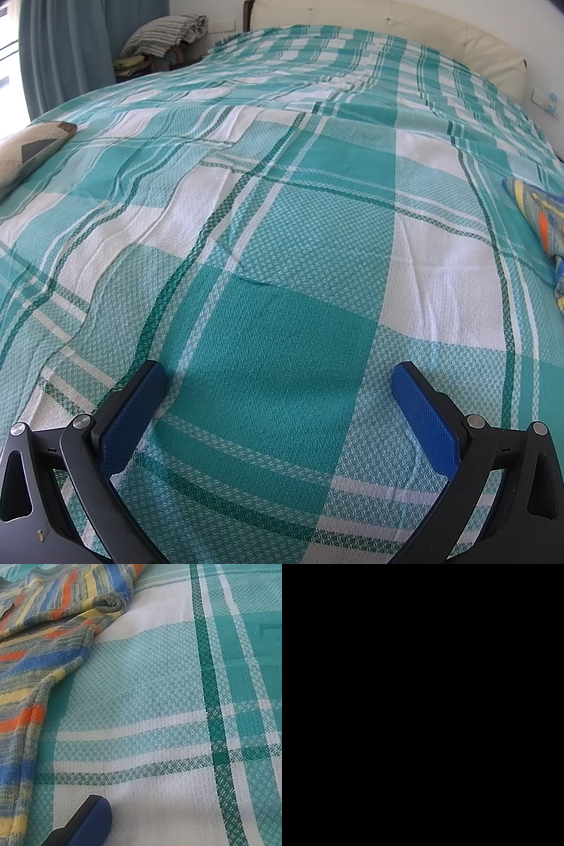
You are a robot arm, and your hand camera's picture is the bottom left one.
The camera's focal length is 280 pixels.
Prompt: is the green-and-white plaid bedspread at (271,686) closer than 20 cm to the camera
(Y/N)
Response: Y

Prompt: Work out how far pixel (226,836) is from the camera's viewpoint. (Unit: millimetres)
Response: Estimated at 76 mm.

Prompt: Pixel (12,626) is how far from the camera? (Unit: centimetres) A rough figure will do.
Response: The depth is 25 cm.

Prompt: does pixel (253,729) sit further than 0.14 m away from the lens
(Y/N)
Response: N

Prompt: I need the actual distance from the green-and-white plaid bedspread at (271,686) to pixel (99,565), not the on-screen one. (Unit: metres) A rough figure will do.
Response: About 0.24 m apart.

